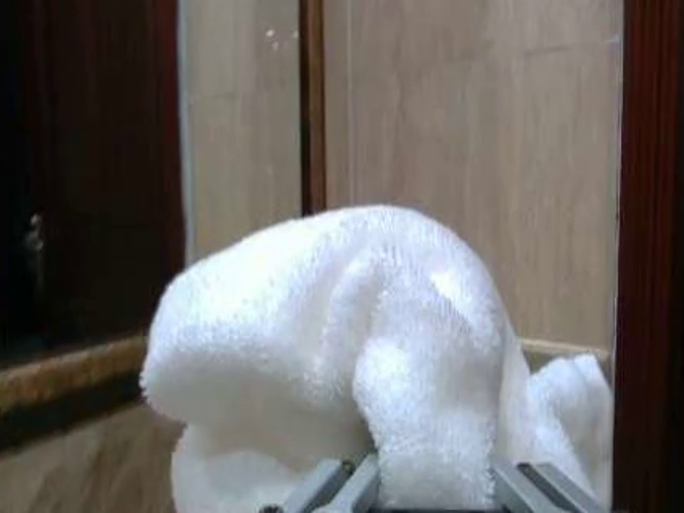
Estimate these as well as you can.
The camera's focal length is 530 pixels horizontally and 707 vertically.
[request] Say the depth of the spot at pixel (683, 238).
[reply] It's 23.0 inches away.
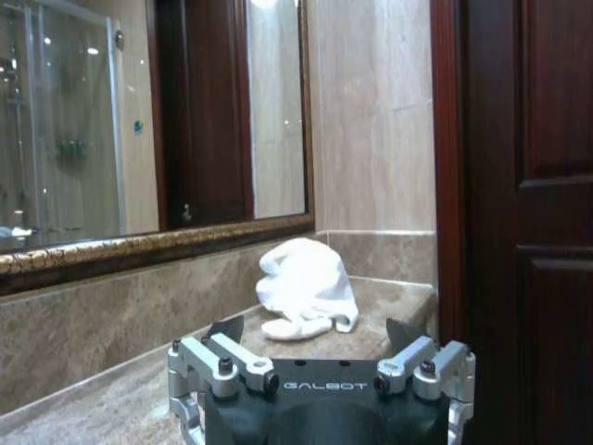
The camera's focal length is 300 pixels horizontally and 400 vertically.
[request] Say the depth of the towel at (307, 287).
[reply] It's 27.0 inches away.
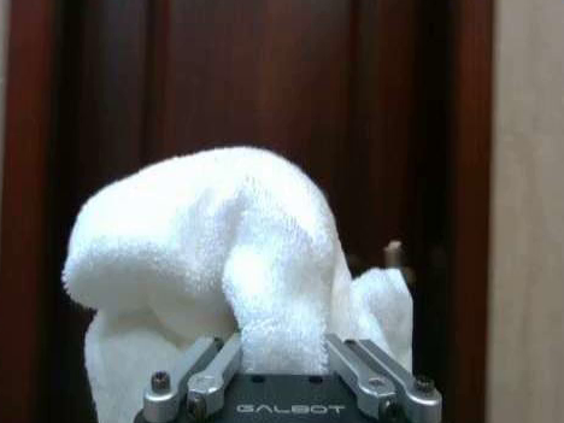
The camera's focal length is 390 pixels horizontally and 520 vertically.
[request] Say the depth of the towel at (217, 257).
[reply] It's 7.6 inches away.
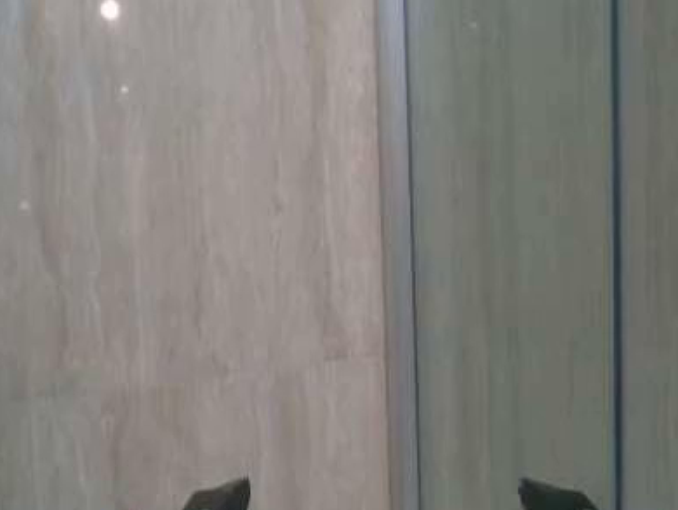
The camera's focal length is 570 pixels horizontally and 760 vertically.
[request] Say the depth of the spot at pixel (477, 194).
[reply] It's 23.8 inches away.
